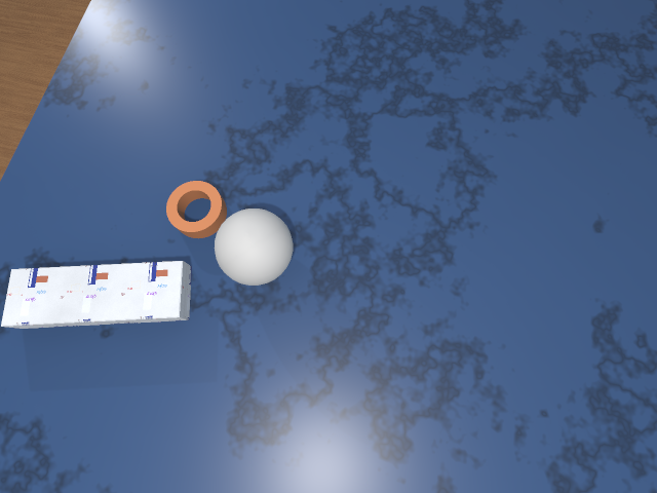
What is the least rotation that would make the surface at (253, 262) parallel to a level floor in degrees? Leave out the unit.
40
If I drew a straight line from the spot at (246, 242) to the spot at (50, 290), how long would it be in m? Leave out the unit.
0.185
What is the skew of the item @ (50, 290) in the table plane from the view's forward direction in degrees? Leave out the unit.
90
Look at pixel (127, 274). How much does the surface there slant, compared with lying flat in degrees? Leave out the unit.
0
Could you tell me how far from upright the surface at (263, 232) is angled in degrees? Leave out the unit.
66
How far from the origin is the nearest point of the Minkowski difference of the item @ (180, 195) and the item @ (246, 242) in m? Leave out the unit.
0.019
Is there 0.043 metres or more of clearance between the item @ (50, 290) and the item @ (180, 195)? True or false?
false
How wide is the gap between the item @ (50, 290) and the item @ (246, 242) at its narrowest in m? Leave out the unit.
0.033
